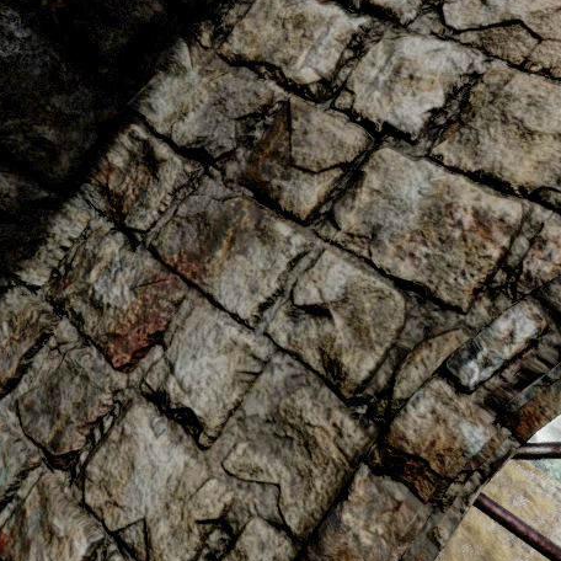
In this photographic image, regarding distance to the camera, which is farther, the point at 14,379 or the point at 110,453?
the point at 14,379

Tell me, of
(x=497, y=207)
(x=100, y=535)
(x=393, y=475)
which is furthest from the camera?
(x=100, y=535)

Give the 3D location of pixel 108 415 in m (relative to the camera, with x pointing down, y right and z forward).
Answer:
(0.49, -0.61, 1.41)

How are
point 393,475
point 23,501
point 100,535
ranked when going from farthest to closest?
1. point 23,501
2. point 100,535
3. point 393,475

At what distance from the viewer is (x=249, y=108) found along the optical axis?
1.57m

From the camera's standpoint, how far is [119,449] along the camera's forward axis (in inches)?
53.7

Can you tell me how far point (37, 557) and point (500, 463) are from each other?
157 centimetres

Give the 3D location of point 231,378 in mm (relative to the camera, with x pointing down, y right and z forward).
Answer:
(331, -163, 1317)

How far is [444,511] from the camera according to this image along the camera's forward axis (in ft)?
3.77

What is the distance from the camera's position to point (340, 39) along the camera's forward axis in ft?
5.01

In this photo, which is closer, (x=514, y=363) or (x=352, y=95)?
(x=514, y=363)

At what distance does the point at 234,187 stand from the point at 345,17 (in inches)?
31.2

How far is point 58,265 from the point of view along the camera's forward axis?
1.64 metres

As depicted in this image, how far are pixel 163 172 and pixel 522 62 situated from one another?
134 cm

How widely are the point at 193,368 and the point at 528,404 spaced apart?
1.06 meters

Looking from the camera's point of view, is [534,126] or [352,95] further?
[352,95]

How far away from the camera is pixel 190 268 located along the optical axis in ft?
4.80

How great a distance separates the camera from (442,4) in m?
1.45

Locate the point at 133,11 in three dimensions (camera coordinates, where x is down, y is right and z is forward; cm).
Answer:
(-96, -53, 144)

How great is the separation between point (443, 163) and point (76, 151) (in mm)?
1358

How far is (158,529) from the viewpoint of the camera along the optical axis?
4.14 feet

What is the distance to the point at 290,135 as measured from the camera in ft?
4.87

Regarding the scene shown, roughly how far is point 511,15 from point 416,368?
125 cm
